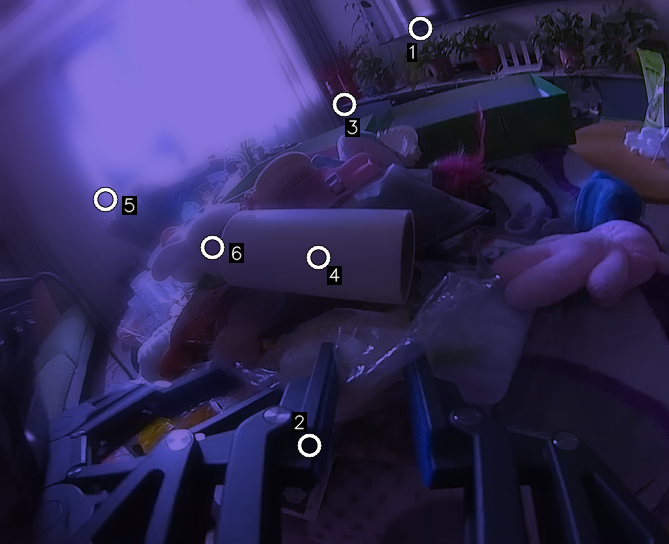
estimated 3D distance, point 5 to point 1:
2.55 metres
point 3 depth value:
2.49 metres
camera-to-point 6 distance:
0.23 metres
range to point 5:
2.07 metres
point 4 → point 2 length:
0.09 metres
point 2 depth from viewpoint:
0.07 metres
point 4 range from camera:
0.15 metres
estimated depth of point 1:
1.59 metres
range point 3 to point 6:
2.65 metres
